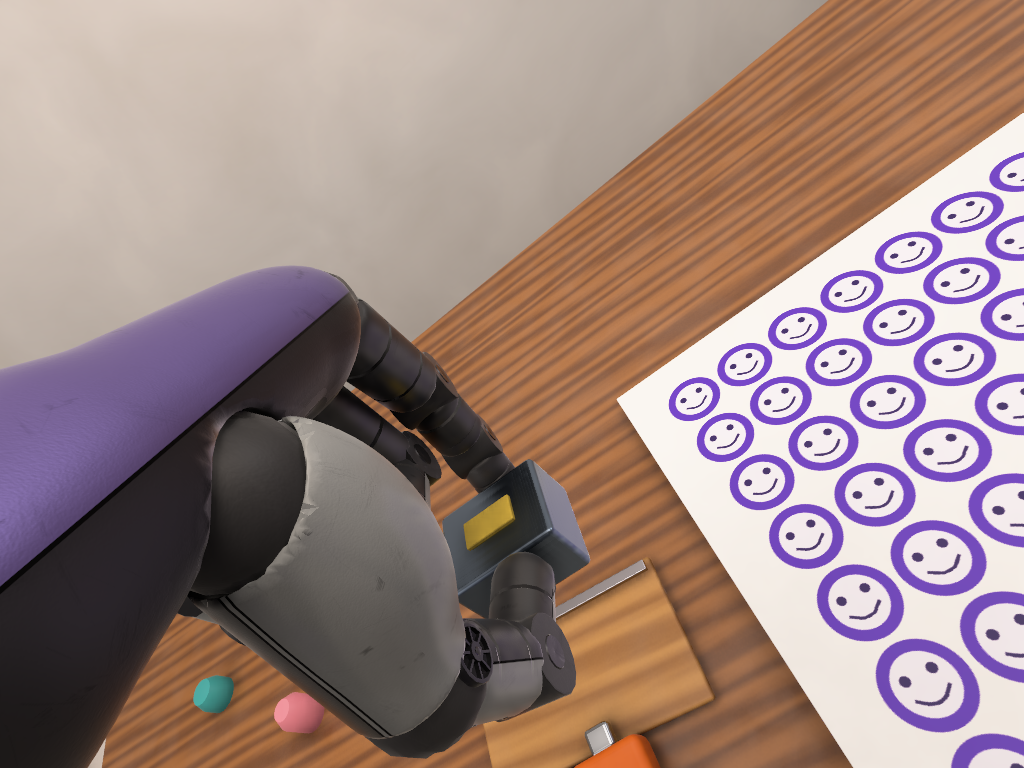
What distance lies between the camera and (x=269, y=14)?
117.1cm

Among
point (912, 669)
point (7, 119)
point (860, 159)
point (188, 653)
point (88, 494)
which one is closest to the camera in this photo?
point (88, 494)

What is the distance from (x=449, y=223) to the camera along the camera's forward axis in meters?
1.594

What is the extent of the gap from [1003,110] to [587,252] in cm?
46.2

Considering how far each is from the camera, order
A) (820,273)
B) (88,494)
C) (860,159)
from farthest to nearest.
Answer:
1. (860,159)
2. (820,273)
3. (88,494)

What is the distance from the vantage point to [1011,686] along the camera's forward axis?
343 millimetres

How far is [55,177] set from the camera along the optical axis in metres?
1.236

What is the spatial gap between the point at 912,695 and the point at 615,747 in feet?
0.732

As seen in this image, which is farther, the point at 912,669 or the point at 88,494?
the point at 912,669

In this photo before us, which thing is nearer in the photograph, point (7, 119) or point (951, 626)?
point (951, 626)

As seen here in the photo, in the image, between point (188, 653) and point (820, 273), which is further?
point (188, 653)

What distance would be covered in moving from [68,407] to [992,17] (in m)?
0.913

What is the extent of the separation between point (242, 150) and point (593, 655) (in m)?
1.282

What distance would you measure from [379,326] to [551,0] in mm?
1377

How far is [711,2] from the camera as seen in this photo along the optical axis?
1.433 meters

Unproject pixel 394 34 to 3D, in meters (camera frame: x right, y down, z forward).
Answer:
(-0.251, -0.747, 1.263)

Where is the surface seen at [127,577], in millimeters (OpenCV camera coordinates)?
(-58, 29, 89)

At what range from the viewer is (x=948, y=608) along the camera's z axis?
381 mm

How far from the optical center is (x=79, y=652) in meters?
0.080

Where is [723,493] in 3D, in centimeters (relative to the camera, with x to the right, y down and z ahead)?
(18.5, 9.6, 51.7)

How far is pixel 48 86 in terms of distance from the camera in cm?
113.5

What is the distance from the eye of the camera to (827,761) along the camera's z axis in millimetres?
424

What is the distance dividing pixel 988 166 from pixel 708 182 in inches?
11.48
